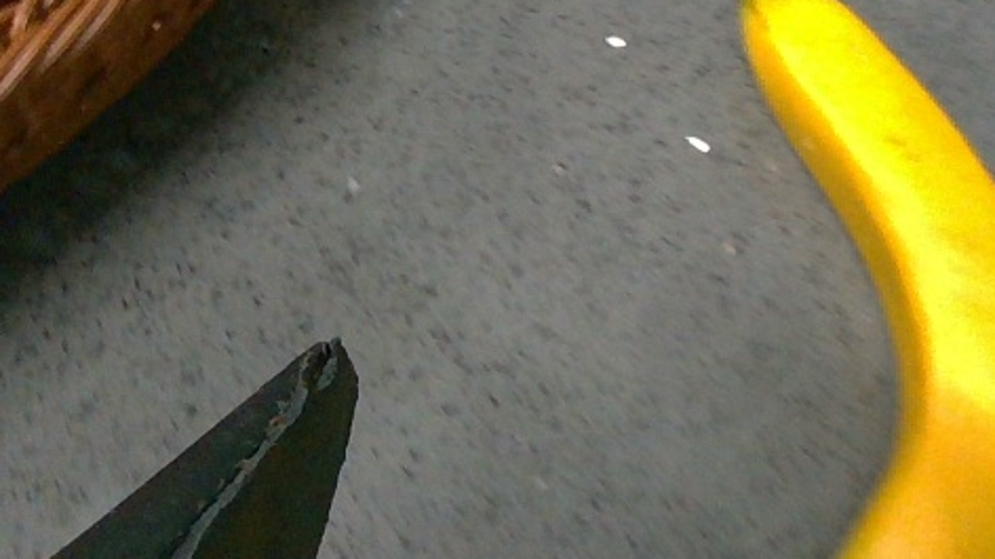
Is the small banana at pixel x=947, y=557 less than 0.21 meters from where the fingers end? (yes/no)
yes
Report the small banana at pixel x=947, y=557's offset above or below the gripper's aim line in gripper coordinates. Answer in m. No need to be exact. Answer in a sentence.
In the end effector's frame, the vertical correction needed to align with the small banana at pixel x=947, y=557 is 0.08 meters down.
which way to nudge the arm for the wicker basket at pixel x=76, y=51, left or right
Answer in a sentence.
From the hand's current position, the wicker basket at pixel x=76, y=51 is to the left.
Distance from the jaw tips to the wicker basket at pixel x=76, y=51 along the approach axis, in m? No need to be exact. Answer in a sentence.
Looking down the gripper's axis, the fingertips are behind the wicker basket at pixel x=76, y=51 by 0.10 meters.
